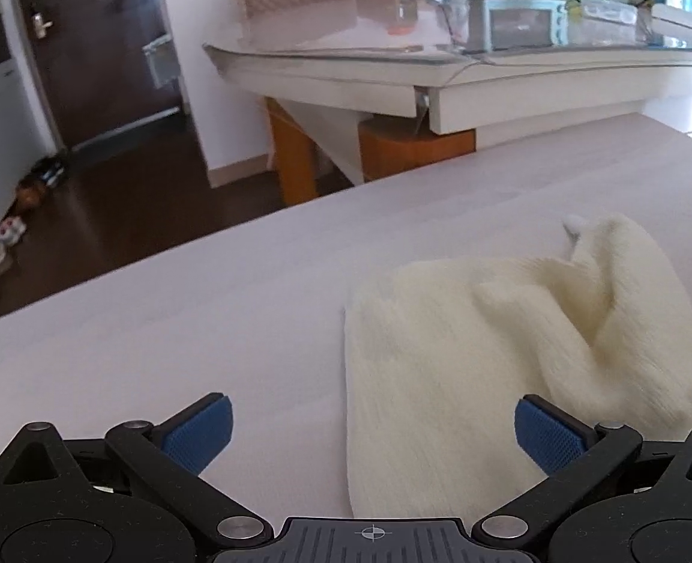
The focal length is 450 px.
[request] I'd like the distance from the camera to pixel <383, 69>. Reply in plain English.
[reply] Close to 32.8 cm.
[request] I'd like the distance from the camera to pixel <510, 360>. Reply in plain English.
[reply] Close to 20.0 cm.
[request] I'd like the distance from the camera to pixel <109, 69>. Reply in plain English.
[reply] Close to 260.1 cm.
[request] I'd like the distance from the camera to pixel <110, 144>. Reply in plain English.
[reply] Close to 275.7 cm.
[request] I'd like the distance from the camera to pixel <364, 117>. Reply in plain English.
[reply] Close to 40.9 cm.
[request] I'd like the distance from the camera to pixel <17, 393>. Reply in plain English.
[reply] Close to 22.8 cm.
